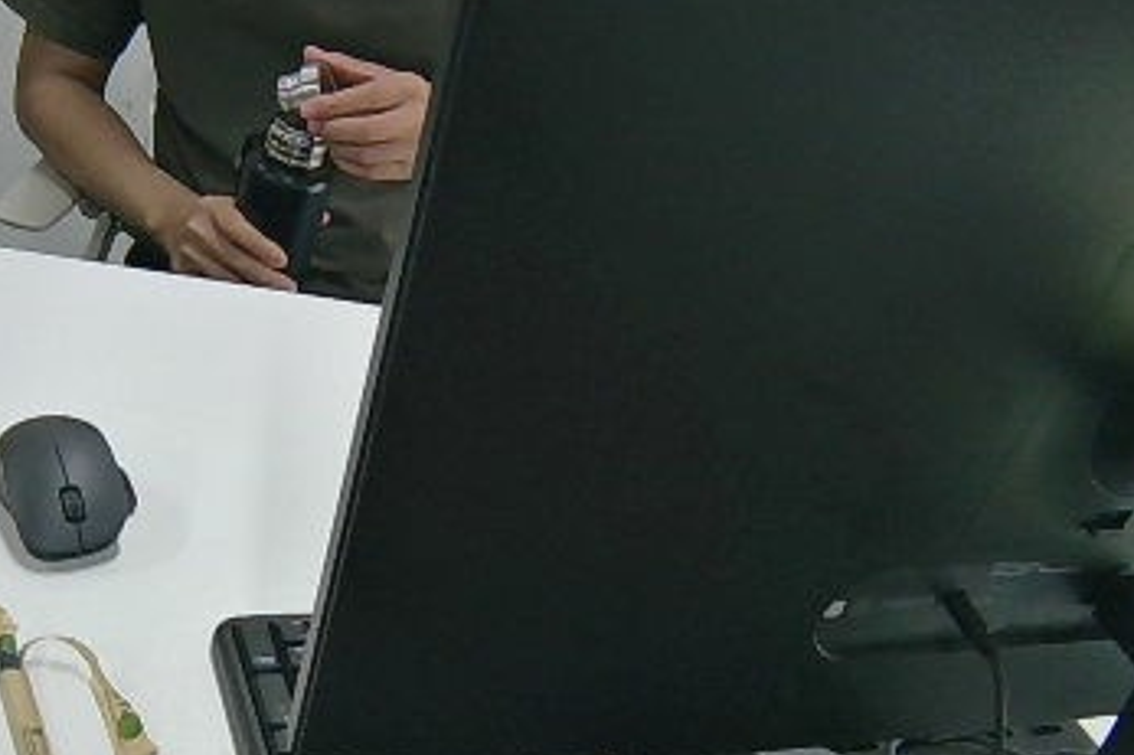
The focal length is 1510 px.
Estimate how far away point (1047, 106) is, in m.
0.395
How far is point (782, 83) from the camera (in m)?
0.371
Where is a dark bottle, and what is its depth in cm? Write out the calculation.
Location: (282, 184)
Edge pixels: (277, 241), (294, 72)
Size in the image = √((294 - 277)² + (241 - 72)²) = 170 px
True size ≈ 12.6 cm
Distance = focal length · true size / size in the image = 1510 · 12.6 / 170 = 111.9 cm
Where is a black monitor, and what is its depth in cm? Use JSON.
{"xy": [890, 148], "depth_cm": 39.2}
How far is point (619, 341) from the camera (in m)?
0.413
